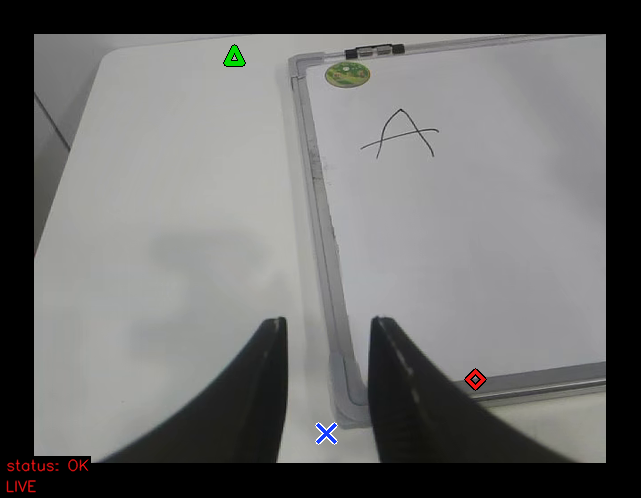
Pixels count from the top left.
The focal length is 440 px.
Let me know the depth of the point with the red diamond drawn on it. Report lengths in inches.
12.9 inches.

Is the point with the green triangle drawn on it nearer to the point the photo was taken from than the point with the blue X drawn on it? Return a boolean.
False

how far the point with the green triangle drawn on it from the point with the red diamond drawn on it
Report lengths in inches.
Roughly 20.6 inches.

